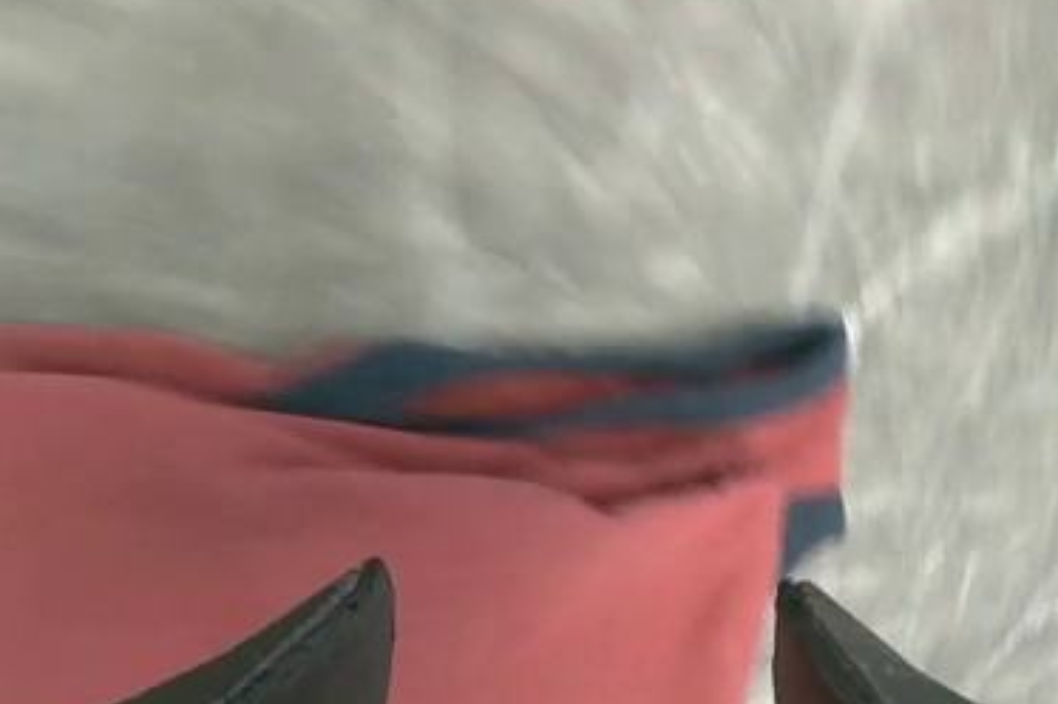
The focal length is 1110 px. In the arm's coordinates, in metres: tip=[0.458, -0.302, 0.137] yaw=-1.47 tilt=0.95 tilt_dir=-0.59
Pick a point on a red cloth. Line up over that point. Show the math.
Red cloth: pixel (123, 509)
Spot straight below the gripper: (266, 476)
Gap right in the picture ≈ -0.026 m
Gap up in the picture ≈ -0.003 m
Picture right, in the arm's axes = (cos(yaw), sin(yaw)) = (cos(-1.47), sin(-1.47)) = (0.101, -0.995)
Picture up, in the arm's axes = (-sin(yaw), cos(yaw)) = (0.995, 0.101)
Move = gap right × picture right + gap up × picture up = -0.026 × (0.101, -0.995) + (-0.003) × (0.995, 0.101) = (-0.006, 0.026) m
Goal = tip + move = (0.458, -0.302) + (-0.006, 0.026) = (0.452, -0.276) m
Length of the move = √((-0.006)² + 0.026²) = 0.027 m
Lined up already (within 0.02 m)? 0.027 ≥ 0.02, so no
